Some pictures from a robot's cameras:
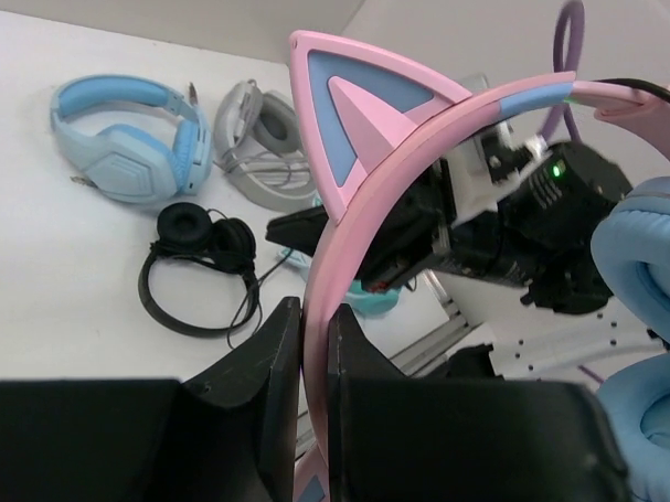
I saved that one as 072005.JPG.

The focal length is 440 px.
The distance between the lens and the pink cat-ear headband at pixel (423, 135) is 11.0cm.
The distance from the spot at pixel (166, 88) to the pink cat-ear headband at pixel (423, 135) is 64.0cm.
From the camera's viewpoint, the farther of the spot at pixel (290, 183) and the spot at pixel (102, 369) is the spot at pixel (290, 183).
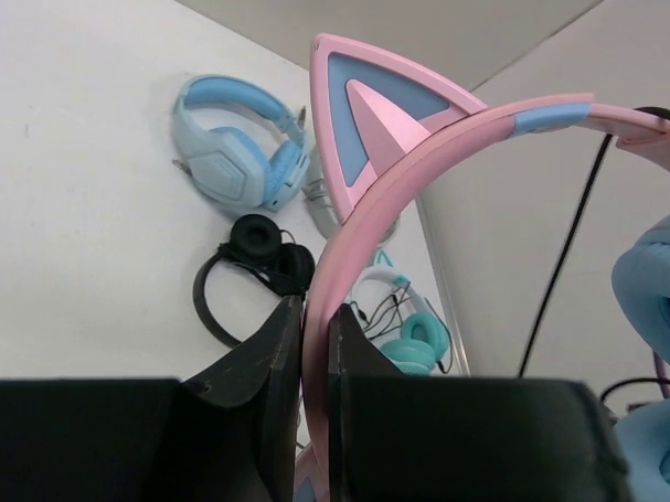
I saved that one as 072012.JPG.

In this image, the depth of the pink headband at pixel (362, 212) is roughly 12.5cm.
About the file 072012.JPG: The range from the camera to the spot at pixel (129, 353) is 44.3cm.
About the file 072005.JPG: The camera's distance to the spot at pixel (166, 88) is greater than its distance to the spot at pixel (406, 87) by 53.7cm.
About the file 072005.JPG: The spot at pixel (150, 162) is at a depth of 50.7cm.
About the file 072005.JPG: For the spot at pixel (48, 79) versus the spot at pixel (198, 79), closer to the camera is the spot at pixel (48, 79).
